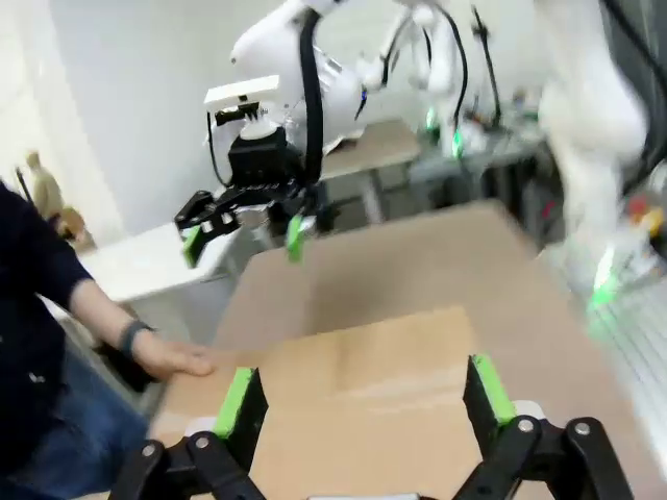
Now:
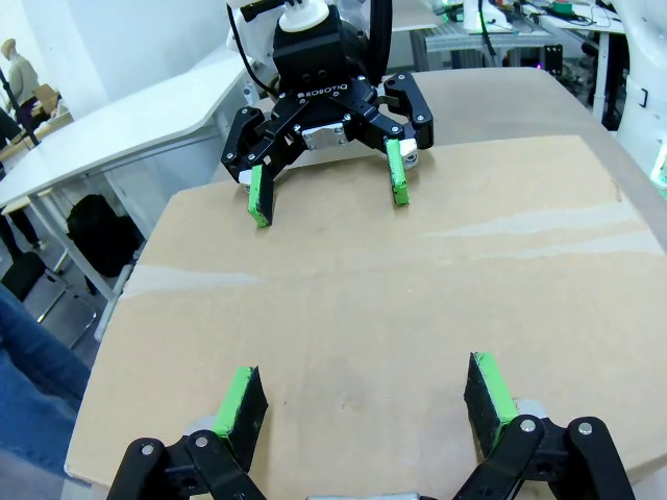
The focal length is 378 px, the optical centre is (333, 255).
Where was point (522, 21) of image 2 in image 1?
[498, 136]
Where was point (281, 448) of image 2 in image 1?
out of view
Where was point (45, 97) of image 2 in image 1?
[71, 220]
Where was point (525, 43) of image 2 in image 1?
[499, 162]
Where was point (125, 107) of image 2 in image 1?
[142, 246]
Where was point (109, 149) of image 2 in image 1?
[129, 289]
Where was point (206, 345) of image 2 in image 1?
hidden
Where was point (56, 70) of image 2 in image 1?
[79, 199]
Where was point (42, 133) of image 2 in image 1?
hidden
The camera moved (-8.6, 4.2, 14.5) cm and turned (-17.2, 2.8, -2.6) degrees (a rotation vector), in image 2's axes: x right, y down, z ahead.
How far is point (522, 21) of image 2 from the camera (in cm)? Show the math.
In image 1: (498, 136)
Lens distortion: too large to triangulate
Estimated depth ≈ 135.9 cm
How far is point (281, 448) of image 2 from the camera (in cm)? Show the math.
In image 1: out of view, so can't triangulate
Estimated depth ≈ 13.8 cm
